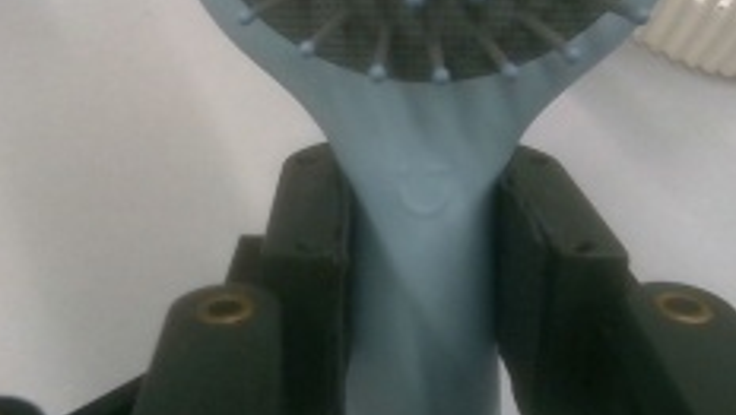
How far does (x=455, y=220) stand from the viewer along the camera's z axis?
0.089m

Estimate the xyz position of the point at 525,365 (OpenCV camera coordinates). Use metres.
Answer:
(0.018, 0.018, 0.083)

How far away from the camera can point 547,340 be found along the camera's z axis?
0.255ft

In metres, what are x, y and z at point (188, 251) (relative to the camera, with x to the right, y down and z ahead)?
(-0.053, 0.013, 0.204)

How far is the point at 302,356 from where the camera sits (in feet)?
0.253

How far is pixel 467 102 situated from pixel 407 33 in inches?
0.45

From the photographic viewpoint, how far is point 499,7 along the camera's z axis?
0.082 meters

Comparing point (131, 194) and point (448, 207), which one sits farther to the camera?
point (131, 194)

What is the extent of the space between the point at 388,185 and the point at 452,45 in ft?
0.063

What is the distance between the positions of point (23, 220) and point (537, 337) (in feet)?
0.568

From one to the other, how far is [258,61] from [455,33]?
25 millimetres

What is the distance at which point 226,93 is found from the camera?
0.783 ft

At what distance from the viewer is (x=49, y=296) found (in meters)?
0.191

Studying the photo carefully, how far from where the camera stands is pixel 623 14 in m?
0.079

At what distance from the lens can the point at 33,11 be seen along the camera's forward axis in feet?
0.815

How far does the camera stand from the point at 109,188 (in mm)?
212

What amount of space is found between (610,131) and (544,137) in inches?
1.05

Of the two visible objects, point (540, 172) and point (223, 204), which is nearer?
point (540, 172)

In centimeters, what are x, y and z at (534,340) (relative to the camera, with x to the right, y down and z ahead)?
(1.9, 1.5, 8.0)

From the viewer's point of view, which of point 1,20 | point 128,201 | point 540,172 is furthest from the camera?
point 1,20

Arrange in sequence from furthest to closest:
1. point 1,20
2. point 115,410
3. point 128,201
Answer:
point 1,20
point 128,201
point 115,410

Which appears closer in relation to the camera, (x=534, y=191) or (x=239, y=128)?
(x=534, y=191)

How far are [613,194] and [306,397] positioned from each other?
0.181 metres
